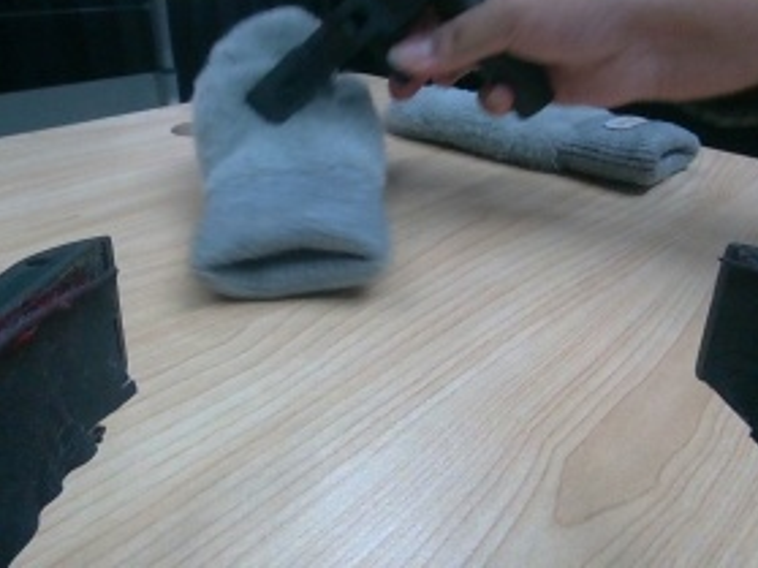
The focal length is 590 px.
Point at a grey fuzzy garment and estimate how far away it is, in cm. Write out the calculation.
Pixel: (582, 139)
Endpoints: (390, 110), (690, 160)
Size in pixels = sqrt((690 - 390)^2 + (160 - 110)^2) = 304 px
Real size ≈ 21.1 cm
Distance from the camera = focal length * real size / size in pixels = 590 * 21.1 / 304 = 41.0 cm
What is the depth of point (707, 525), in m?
0.15
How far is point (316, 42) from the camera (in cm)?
27.2
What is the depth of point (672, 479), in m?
0.17
